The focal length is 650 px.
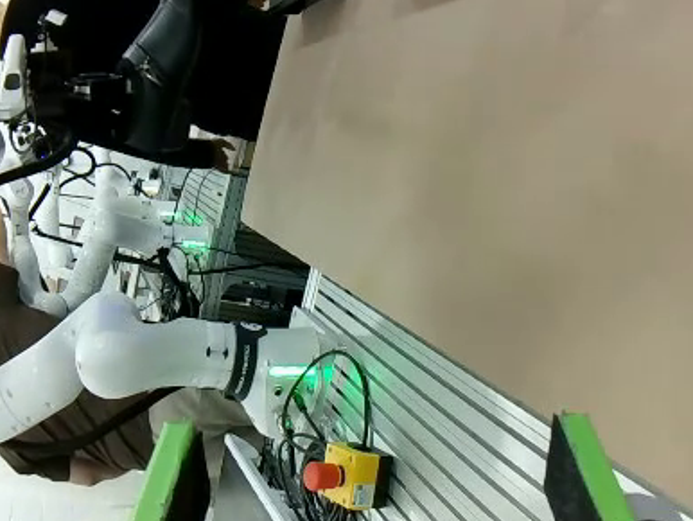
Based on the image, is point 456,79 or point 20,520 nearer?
point 456,79

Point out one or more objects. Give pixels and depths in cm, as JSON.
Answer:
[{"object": "stop button", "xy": [350, 473], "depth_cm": 78.9}]

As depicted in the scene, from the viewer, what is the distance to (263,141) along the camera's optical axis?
3.779 ft

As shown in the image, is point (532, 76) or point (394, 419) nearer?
point (532, 76)

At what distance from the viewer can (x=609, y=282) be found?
363 millimetres

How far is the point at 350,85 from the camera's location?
2.644ft

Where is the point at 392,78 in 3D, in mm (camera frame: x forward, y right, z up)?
(697, 50, 200)

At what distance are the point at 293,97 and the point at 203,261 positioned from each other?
1.171m

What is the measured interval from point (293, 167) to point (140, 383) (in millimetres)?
394

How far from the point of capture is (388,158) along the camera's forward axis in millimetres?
666

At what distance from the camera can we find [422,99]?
2.047ft

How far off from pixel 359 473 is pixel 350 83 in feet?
1.615

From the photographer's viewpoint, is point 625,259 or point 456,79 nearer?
point 625,259

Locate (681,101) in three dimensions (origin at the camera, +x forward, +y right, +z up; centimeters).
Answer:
(32.8, 18.9, 9.0)

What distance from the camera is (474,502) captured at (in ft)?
2.117

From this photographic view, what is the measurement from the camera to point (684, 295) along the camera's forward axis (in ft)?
1.015

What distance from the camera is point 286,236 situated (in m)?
0.926

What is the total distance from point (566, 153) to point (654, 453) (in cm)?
20.7
